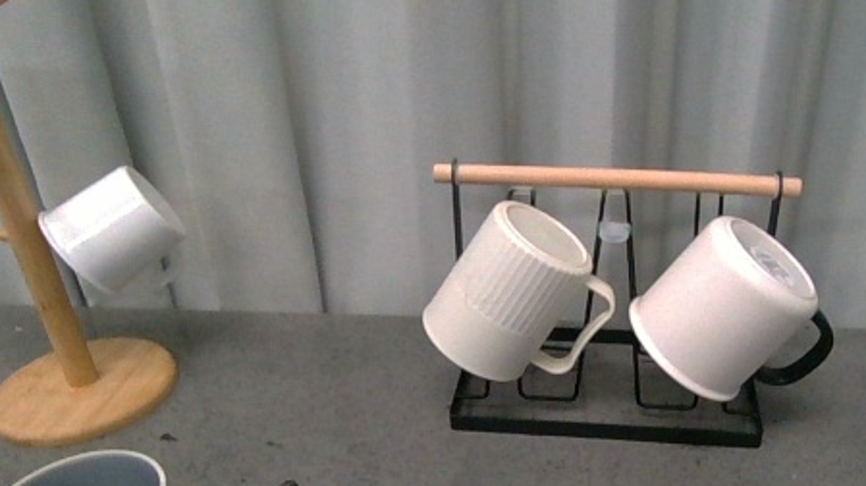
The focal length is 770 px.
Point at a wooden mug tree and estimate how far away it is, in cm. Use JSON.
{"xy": [81, 392], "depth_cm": 58.5}
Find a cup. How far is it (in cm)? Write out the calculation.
Pixel: (523, 270)
Endpoints: (476, 375), (572, 232)
Span in pixels = √((572 - 476)² + (375 - 232)²) = 172 px
Actual span ≈ 11.4 cm
Distance = focal length · actual span / span in pixels = 770 · 11.4 / 172 = 51.0 cm
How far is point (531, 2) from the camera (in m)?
0.589
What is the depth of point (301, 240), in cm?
67.4
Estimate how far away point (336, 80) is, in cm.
60.5
